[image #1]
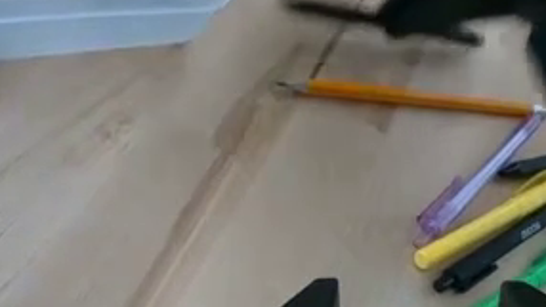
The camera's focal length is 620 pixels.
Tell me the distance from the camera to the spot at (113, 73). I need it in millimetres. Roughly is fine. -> 252
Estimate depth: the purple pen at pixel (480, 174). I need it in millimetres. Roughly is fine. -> 309
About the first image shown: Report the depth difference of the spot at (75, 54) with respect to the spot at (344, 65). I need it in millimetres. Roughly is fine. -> -63
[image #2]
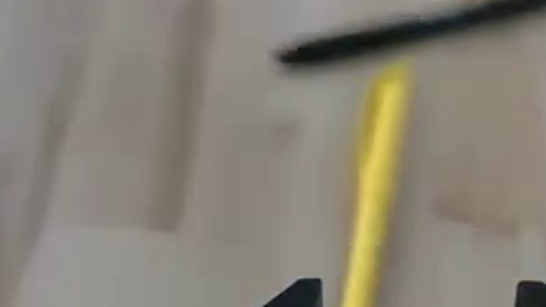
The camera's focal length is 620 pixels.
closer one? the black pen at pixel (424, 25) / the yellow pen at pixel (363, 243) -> yellow pen
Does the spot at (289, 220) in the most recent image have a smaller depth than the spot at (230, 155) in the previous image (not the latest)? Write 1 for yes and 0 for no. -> 1
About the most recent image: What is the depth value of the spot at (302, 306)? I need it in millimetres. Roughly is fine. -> 92
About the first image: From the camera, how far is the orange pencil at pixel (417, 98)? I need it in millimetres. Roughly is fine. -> 319
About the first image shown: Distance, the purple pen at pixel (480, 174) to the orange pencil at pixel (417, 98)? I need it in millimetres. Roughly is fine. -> 52
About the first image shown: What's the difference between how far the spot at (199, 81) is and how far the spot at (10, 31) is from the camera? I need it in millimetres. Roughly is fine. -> 57
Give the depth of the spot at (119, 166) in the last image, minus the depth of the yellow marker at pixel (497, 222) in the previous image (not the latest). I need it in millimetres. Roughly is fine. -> -74
